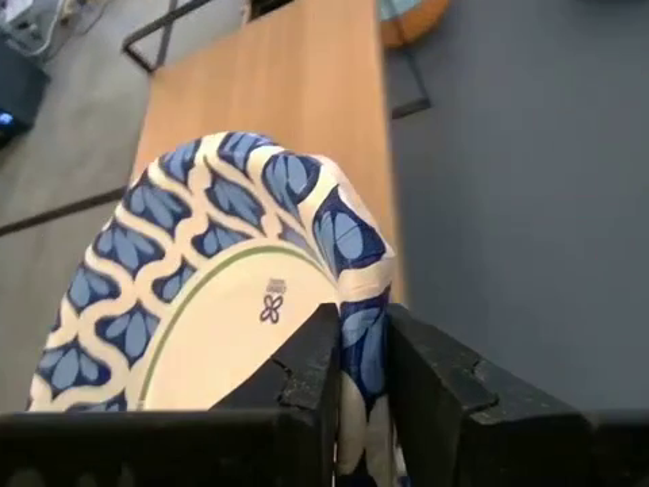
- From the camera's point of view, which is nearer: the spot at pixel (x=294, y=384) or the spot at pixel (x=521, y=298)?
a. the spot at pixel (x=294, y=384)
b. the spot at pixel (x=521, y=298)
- a
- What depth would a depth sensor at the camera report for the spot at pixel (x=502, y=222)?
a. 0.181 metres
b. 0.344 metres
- b
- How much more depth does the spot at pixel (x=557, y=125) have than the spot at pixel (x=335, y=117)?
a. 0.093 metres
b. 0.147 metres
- a
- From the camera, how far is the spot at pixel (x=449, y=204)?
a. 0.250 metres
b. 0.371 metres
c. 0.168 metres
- b
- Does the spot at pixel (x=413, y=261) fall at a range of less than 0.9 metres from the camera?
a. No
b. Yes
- b
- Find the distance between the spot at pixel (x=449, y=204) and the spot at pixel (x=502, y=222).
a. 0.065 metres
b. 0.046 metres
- b
